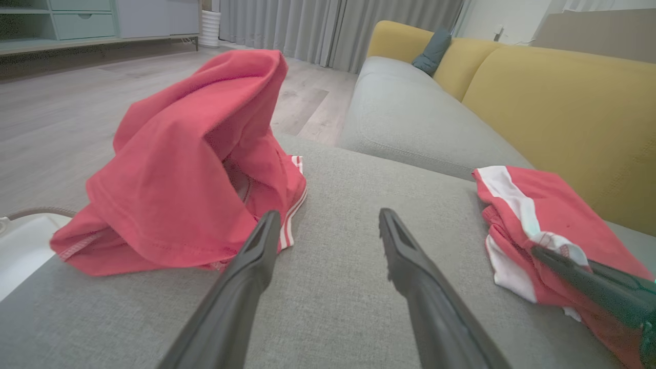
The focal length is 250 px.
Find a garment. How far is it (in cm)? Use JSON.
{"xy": [201, 172], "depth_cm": 14.7}
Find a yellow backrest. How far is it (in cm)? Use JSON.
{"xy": [566, 101], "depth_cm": 71.4}
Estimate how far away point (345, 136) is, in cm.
73.7
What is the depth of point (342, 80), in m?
2.905
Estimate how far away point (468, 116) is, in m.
0.987
